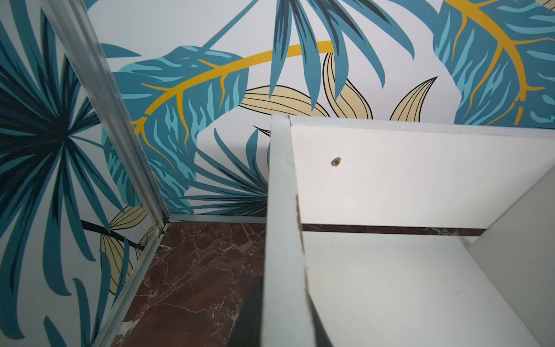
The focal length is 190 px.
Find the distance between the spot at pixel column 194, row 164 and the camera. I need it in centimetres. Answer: 44.0
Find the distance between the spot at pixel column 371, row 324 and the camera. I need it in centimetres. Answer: 13.6
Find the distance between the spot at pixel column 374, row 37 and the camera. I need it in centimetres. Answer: 31.0
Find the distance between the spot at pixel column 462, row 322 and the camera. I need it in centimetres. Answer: 14.2
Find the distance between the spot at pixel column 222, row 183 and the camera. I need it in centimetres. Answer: 47.3
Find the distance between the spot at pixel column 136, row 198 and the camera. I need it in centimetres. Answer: 44.6
